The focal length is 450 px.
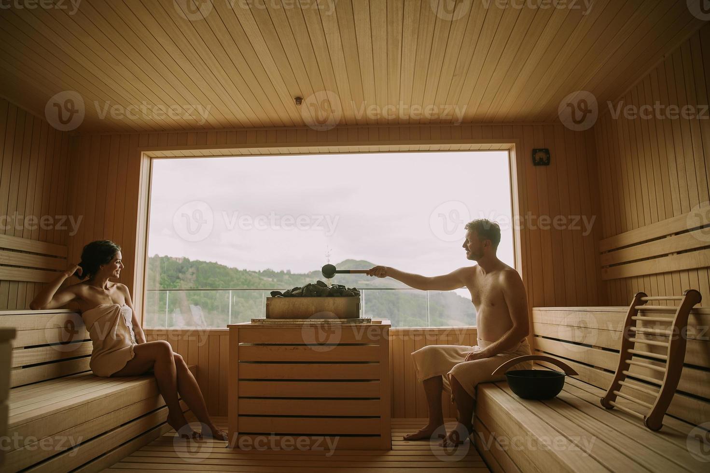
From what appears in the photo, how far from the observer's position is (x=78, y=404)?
232 centimetres

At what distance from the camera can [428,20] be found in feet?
8.31

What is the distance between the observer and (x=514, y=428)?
1979 mm

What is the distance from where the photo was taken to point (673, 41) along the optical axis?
275cm

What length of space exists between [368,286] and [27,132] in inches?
124

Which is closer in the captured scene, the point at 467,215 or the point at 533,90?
the point at 533,90

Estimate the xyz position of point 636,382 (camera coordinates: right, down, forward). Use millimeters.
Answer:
(1355, 703, 2176)

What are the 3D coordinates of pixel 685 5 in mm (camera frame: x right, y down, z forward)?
(1778, -1245, 2430)

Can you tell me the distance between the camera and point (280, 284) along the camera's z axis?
4977 millimetres

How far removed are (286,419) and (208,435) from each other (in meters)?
0.71

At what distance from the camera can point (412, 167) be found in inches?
190

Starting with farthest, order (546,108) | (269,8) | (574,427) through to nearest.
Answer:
1. (546,108)
2. (269,8)
3. (574,427)

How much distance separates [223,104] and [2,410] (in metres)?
2.99

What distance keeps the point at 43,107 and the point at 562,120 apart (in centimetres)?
437

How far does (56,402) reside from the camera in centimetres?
231

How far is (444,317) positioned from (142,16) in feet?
11.2

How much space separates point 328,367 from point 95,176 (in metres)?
2.96

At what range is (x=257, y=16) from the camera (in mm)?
2508

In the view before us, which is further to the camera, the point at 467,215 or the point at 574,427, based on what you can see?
the point at 467,215

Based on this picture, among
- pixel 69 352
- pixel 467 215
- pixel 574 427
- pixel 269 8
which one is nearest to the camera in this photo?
pixel 574 427

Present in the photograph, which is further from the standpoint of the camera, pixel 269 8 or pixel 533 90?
pixel 533 90

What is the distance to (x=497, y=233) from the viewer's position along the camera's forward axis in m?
3.25

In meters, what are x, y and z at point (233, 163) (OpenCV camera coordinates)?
(-1.30, -0.78, 4.84)
